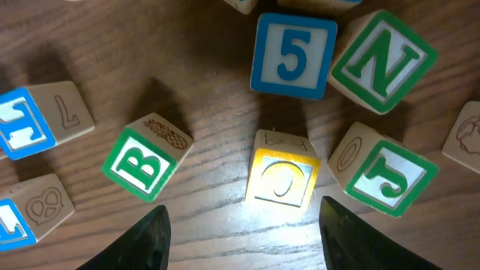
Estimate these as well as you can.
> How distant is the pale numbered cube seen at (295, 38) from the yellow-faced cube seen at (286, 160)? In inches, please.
Around 2.0 in.
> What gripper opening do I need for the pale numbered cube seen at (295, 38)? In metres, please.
Around 0.030 m.
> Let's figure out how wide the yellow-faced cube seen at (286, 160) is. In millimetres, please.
Around 30 mm.
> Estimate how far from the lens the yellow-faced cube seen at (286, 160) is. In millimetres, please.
Around 108 mm.
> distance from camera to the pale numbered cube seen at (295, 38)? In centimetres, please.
Around 9.3 cm.
